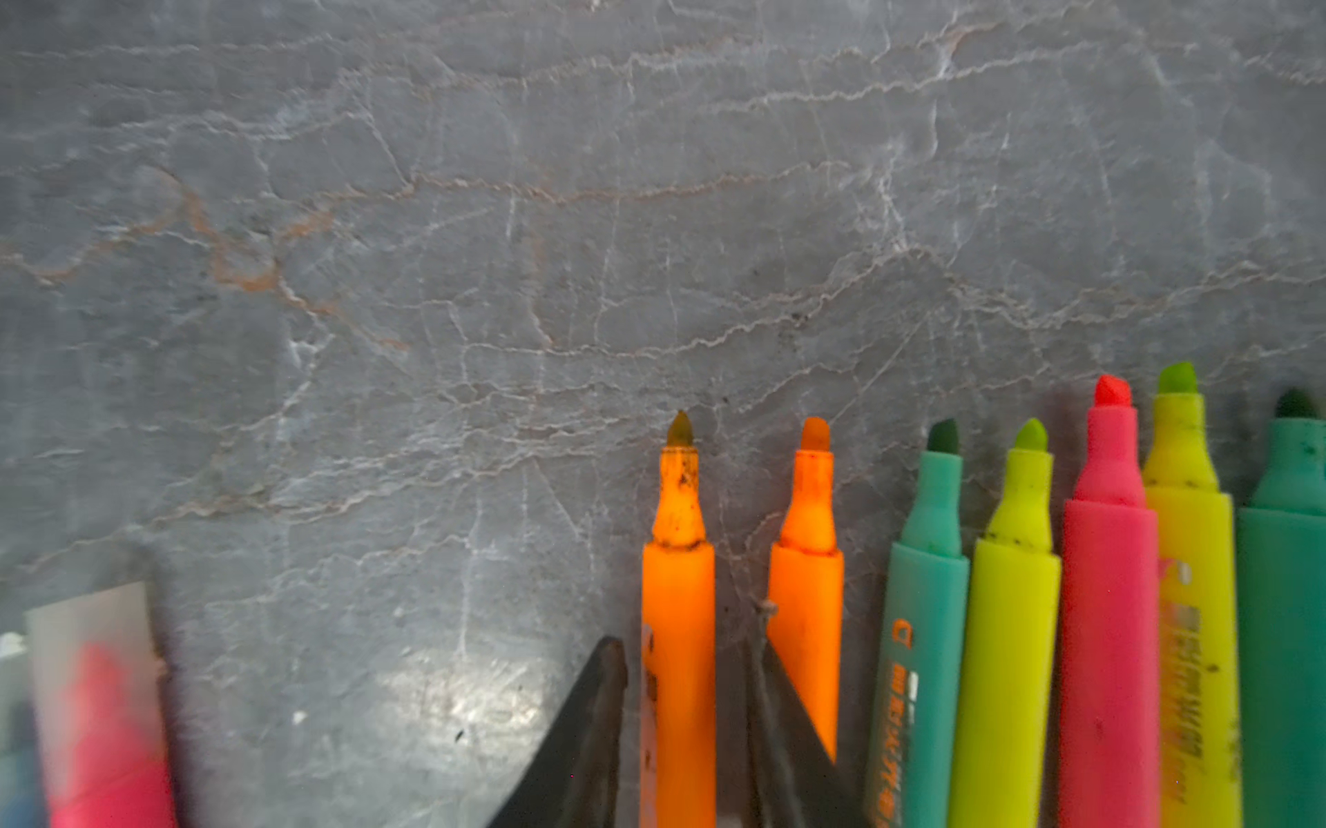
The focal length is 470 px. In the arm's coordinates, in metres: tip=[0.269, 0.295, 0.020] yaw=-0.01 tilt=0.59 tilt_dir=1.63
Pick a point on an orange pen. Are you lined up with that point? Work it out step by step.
Orange pen: at (677, 609)
Where the gripper would land: (674, 665)
Offset right in the picture ~ 0.001 m
Offset up in the picture ~ 0.011 m
Picture right, in the arm's axes = (cos(yaw), sin(yaw)) = (cos(-0.01), sin(-0.01)) = (1.000, -0.010)
Picture up, in the arm's axes = (-sin(yaw), cos(yaw)) = (0.010, 1.000)
Move = offset right * picture right + offset up * picture up = 0.001 * (1.000, -0.010) + 0.011 * (0.010, 1.000) = (0.001, 0.011) m
Goal = tip + move = (0.269, 0.295) + (0.001, 0.011) = (0.270, 0.306) m
Distance to move = sqrt(0.001**2 + 0.011**2) = 0.011 m
Lined up (within 0.02 m)? 0.011 < 0.02, so yes
